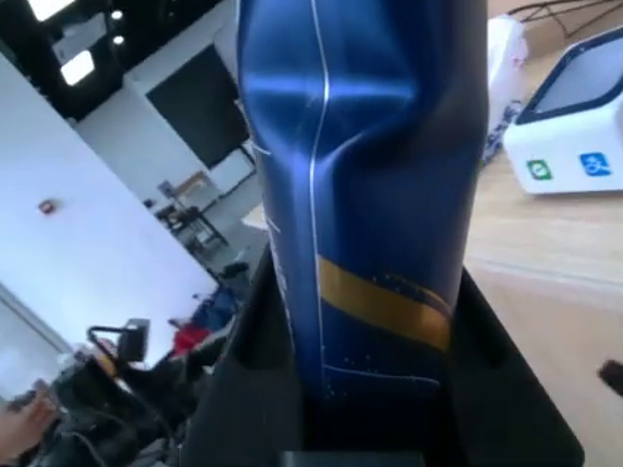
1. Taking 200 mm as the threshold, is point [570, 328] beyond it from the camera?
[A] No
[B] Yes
[B]
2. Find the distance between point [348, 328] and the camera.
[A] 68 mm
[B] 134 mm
[A]
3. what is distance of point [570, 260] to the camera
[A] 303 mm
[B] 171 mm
[A]
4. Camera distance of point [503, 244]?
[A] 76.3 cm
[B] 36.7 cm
[B]
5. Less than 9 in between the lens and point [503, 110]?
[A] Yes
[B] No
[B]
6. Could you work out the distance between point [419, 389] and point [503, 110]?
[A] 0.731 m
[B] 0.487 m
[B]
